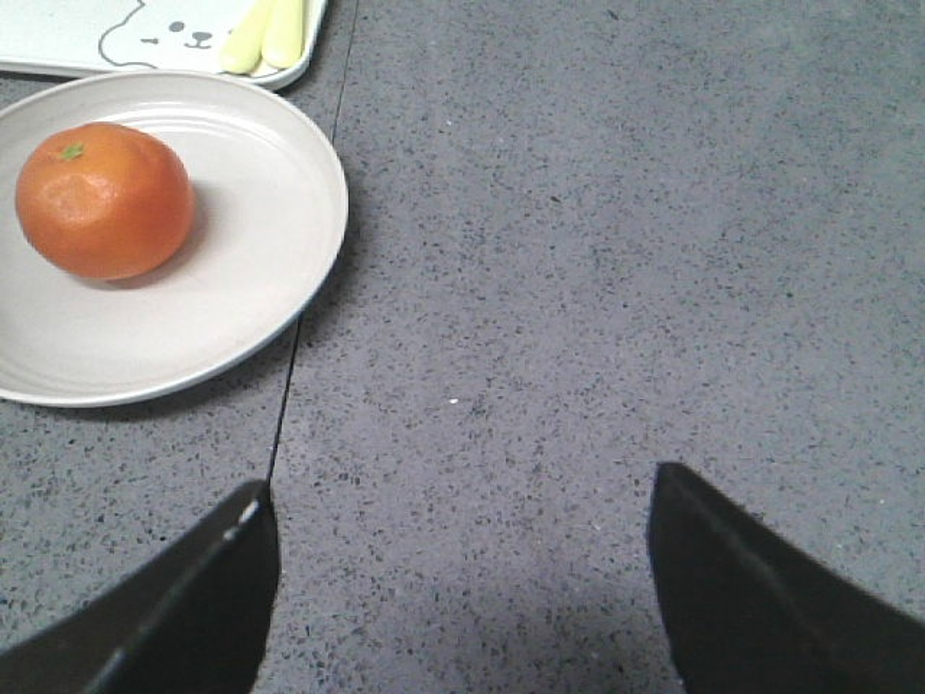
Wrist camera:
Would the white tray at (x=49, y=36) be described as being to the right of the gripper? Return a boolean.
false
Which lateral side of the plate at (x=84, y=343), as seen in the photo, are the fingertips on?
right
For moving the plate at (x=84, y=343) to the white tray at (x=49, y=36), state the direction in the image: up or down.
up
